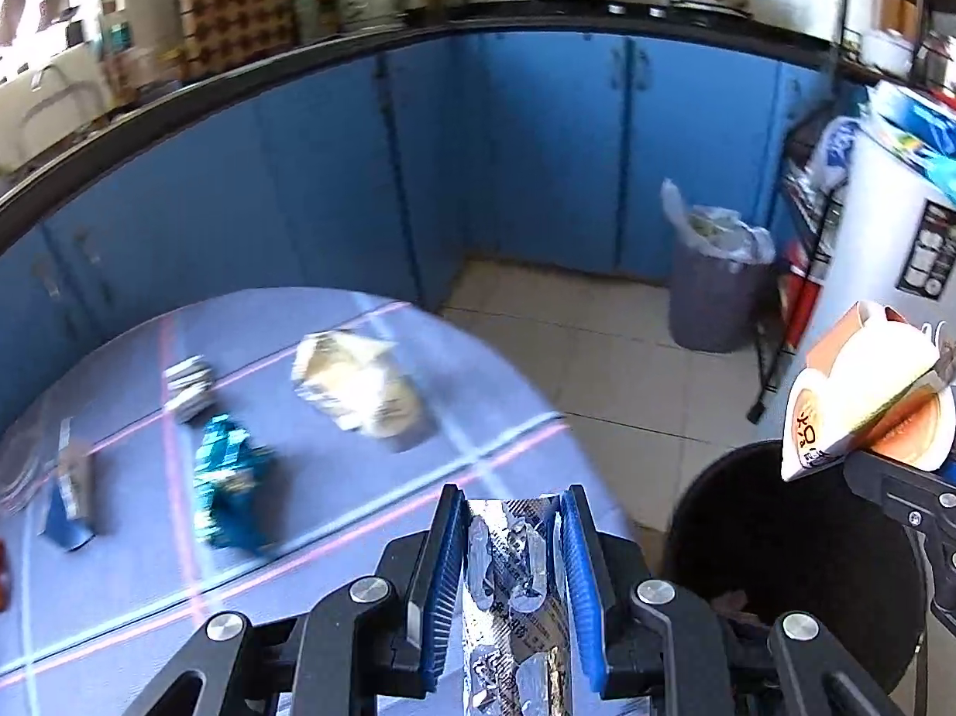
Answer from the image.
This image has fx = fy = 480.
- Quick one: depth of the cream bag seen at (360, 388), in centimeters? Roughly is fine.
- 26 cm from the camera.
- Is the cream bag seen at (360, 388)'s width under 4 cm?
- No
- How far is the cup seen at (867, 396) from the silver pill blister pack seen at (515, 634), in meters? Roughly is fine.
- 0.12 m
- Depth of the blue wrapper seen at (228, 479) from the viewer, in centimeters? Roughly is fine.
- It's about 21 cm away.
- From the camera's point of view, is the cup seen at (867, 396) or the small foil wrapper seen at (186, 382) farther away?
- The small foil wrapper, by depth.
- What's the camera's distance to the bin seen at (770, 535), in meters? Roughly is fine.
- The bin seen at (770, 535) sits about 0.39 m away.
